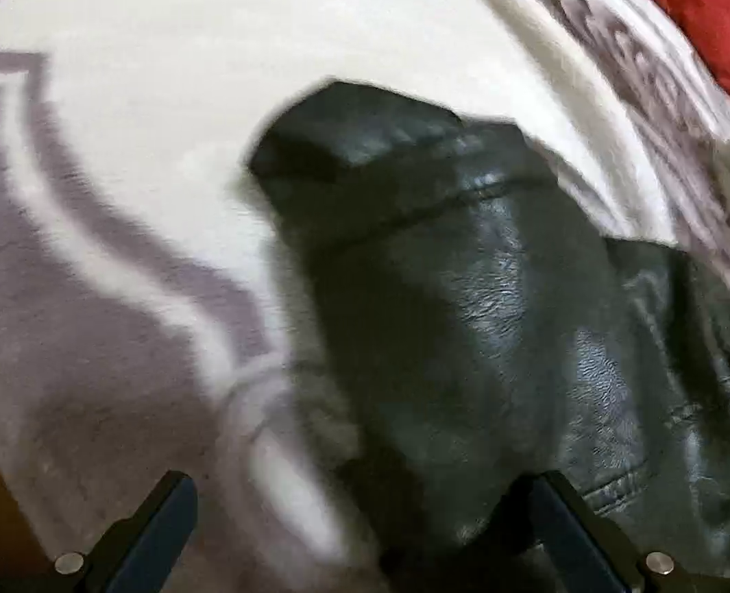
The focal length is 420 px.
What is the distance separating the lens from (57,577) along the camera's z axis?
5.1 cm

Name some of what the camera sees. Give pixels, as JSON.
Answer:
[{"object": "black leather jacket", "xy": [530, 326]}]

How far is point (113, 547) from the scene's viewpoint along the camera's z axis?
0.07 metres

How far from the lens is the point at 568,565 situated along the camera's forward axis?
79mm

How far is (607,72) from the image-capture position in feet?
1.16
